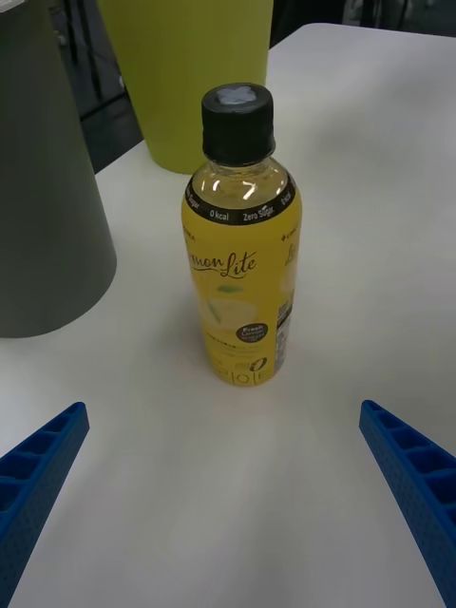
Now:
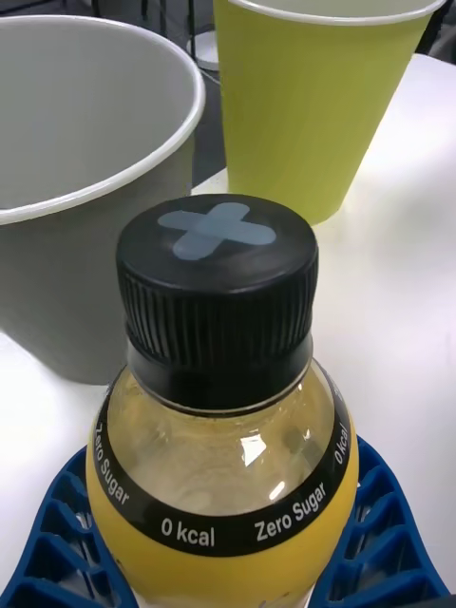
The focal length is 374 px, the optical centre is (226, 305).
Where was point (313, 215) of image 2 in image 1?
hidden
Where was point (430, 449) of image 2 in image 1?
[369, 326]
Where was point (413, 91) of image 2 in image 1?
[315, 51]
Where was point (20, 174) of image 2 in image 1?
out of view
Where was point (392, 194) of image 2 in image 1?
[305, 131]
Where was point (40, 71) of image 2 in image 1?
out of view
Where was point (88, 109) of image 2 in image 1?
out of view
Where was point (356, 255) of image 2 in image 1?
hidden
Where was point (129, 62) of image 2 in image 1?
out of view
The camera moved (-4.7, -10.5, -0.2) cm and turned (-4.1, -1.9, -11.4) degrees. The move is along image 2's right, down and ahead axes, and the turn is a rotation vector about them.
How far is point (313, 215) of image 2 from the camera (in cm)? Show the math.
Match in image 1: hidden, so can't triangulate
Estimated depth ≈ 46.1 cm
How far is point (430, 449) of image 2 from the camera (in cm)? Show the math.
Match in image 1: (369, 326)
Lens distortion: small
Without the rotation = (369, 326) rotated by (4.1, 1.9, 11.4) degrees = (378, 329)
Shift in y = 329 − 449 = -120 px
Pixels from centre = 329 − 305 = 24 px
Depth = (focal length × move down − pixels from centre × move ahead) ÷ shift = (374 × (-10.5) − 24 × (-0.2)) ÷ (-120) = (-3927 − (-4.8)) ÷ (-120) = -3922.2 ÷ (-120) = 32.7 cm
